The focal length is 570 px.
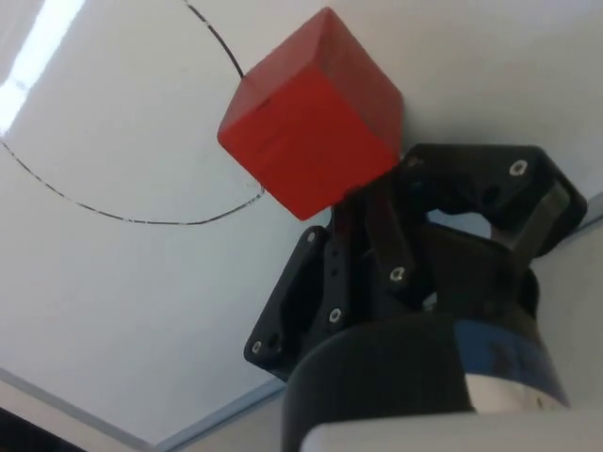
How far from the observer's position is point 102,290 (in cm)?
35.6

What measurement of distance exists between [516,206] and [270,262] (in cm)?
17.8

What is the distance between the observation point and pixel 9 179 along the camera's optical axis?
0.998 feet

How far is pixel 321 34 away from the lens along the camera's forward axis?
19.9 cm

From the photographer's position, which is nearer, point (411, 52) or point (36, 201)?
point (411, 52)

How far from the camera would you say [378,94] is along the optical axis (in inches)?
8.59

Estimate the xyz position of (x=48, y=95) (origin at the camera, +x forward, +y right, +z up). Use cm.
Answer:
(26.4, -11.6, 6.4)

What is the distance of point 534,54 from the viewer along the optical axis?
0.717ft

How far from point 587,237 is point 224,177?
0.584 ft

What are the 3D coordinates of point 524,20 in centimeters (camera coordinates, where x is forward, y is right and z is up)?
(21.1, 8.1, 7.9)

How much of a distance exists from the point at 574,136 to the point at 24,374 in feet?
1.343

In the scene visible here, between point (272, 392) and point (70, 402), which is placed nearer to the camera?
point (272, 392)

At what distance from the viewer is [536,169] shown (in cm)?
15.6

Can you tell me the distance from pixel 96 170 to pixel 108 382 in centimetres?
20.5

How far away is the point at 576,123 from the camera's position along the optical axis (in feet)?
0.772

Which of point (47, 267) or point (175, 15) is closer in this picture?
point (175, 15)

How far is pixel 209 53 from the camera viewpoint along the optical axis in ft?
0.781

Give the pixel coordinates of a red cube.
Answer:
[309,127]
